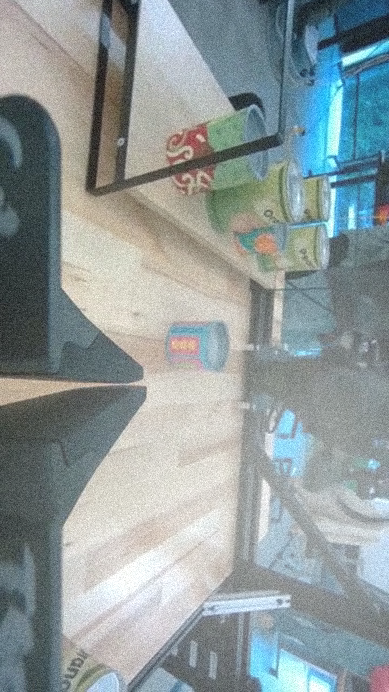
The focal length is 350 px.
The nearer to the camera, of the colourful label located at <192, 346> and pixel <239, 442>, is the colourful label located at <192, 346>.
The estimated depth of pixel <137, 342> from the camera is 0.392 m.
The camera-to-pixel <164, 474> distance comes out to 0.450 m.
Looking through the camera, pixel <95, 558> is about 0.352 m away.
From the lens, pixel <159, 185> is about 0.335 m away.
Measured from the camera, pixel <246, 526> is 0.656 m away.
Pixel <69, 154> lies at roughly 0.302 m from the camera.
